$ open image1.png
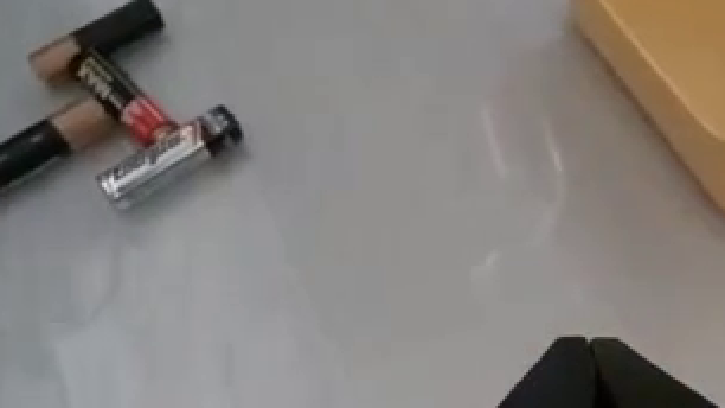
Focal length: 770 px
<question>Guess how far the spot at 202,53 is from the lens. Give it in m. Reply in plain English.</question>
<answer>Approximately 0.318 m.</answer>
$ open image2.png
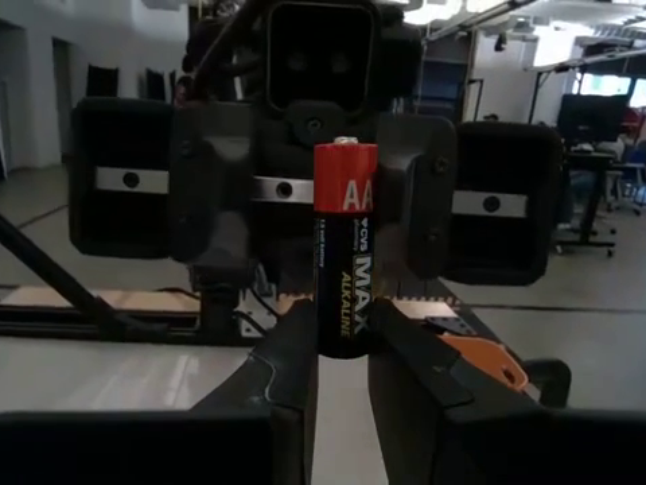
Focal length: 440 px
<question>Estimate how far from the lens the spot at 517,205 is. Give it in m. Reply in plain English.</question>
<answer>About 0.175 m.</answer>
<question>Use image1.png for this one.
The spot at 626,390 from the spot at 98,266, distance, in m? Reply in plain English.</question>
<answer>roughly 0.218 m</answer>
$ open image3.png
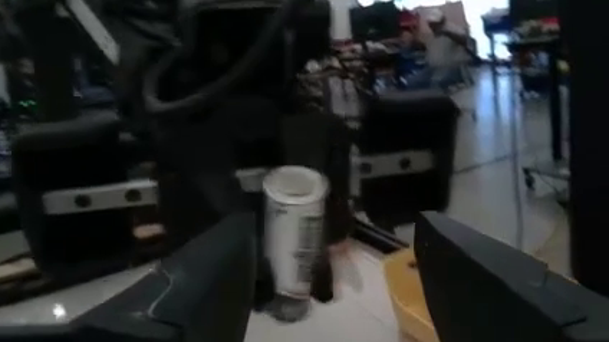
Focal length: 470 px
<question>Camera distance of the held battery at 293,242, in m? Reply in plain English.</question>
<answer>That's 0.121 m.</answer>
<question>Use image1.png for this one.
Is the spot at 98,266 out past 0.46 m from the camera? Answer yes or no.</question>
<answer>no</answer>
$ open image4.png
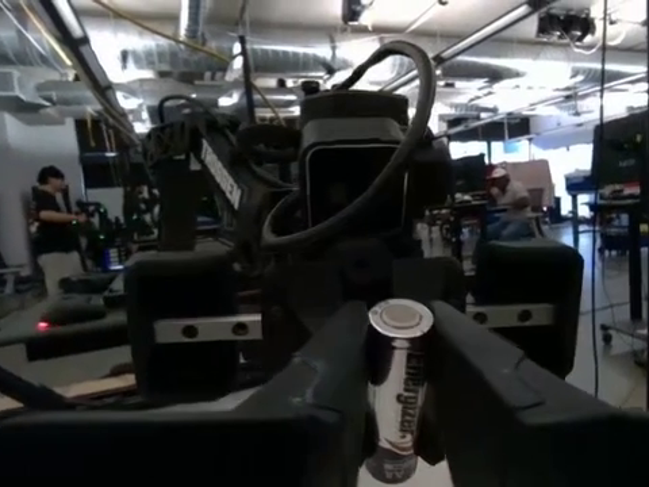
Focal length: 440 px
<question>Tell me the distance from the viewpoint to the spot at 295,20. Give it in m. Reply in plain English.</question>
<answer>I'd estimate 4.266 m.</answer>
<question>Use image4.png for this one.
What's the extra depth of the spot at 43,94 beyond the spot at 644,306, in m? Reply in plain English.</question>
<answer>Around 1.978 m, I think.</answer>
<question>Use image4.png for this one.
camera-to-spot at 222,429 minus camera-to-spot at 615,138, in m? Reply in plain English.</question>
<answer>Just about -2.625 m.</answer>
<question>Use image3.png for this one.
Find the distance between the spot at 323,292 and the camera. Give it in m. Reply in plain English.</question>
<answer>About 0.142 m.</answer>
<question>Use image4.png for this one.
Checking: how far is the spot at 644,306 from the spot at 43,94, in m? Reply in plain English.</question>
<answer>Straight line: 6.146 m.</answer>
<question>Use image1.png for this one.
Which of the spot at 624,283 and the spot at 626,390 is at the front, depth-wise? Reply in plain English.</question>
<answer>The spot at 626,390 is closest.</answer>
